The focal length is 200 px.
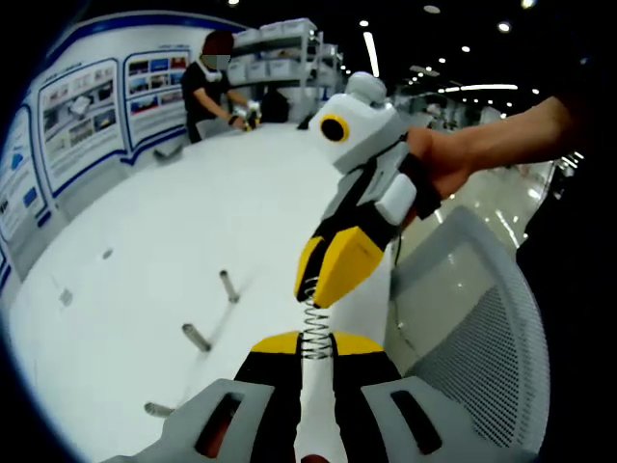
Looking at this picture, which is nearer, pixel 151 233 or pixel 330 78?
pixel 151 233

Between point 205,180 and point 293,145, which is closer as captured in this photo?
point 205,180

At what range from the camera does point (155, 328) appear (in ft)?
0.694

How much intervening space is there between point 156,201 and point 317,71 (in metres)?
2.697

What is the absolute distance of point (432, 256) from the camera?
26.2 cm

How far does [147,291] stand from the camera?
257 mm

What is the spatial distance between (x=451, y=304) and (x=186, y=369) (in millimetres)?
346

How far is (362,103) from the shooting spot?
137mm

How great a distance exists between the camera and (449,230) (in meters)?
0.236

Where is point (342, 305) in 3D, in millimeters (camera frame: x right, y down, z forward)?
(44, 97, 273)

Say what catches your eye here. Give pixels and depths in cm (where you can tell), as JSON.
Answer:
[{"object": "spring", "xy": [314, 323]}, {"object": "mesh chair", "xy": [492, 327]}, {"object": "distant bench", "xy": [204, 128], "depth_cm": 118.3}]

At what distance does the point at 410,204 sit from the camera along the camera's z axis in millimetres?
126

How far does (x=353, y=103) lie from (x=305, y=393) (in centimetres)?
28.6

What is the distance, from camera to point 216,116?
122.8 cm

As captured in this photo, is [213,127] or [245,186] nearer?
[245,186]

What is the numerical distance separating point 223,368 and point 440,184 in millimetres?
320

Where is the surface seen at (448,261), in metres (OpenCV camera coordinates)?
(0.189, 0.035, 0.235)

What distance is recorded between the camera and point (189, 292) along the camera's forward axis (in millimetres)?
271
